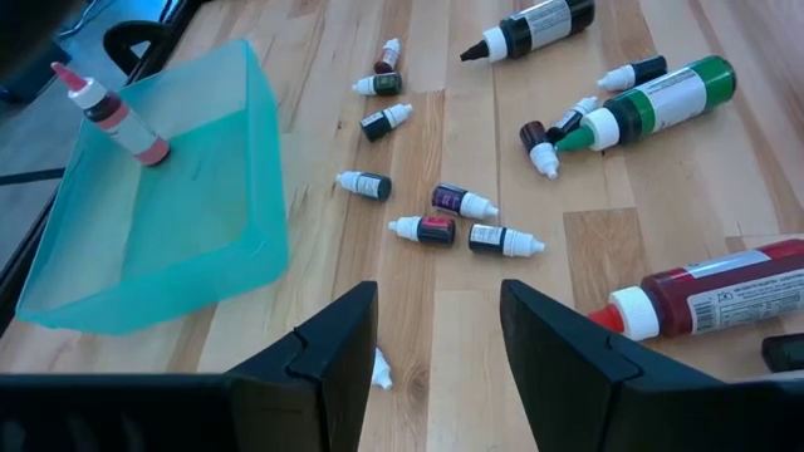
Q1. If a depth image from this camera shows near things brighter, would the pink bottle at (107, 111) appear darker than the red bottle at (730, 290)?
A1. yes

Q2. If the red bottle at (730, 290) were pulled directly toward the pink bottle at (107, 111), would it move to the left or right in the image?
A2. left

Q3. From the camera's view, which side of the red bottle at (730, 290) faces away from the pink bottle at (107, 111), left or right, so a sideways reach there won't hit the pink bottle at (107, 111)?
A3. right

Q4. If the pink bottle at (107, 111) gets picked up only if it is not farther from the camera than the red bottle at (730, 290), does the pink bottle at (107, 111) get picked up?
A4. no

